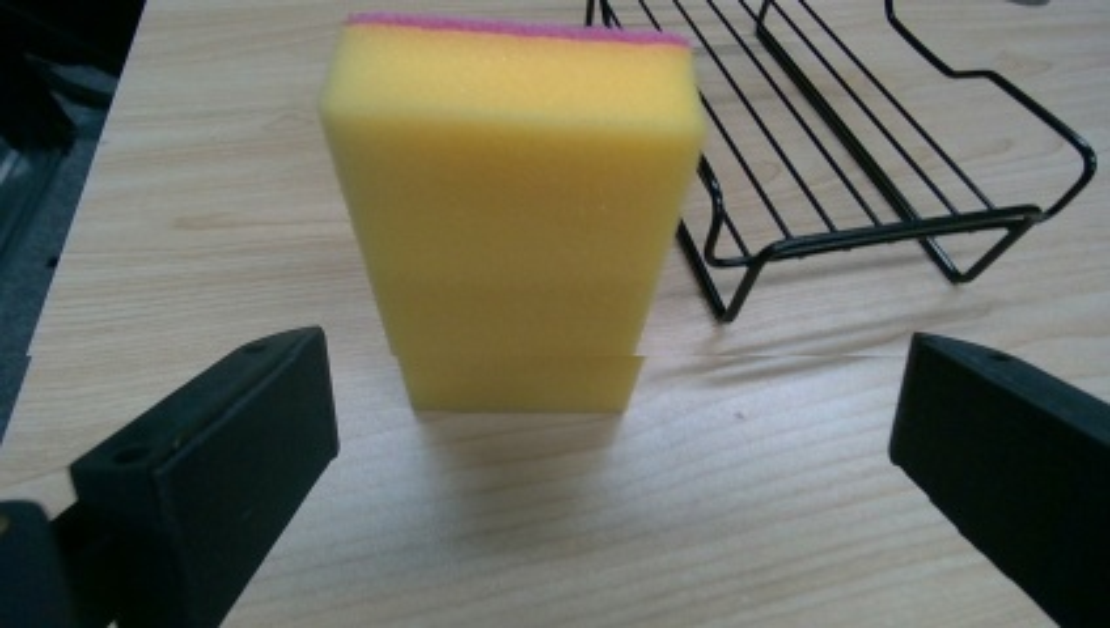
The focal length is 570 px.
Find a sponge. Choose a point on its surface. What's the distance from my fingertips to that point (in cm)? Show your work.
Where the fingertips would meet: pixel (603, 352), depth ≈ 11.4 cm
Sponge: pixel (511, 197), depth ≈ 11.2 cm
Ahead = object depth - fingertip depth = 11.2 - 11.4 = -0.2 cm
Right of the fingertips ≈ -1.8 cm
Down from the fingertips ≈ -3.0 cm
Total distance = sqrt(ahead^2 + right^2 + down^2) = sqrt((-0.2)^2 + (-1.8)^2 + (-3.0)^2) = 3.5 cm
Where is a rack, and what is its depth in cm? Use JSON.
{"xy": [865, 145], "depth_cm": 28.1}
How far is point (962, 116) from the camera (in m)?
0.302
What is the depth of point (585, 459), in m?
0.178
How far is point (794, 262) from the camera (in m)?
0.232
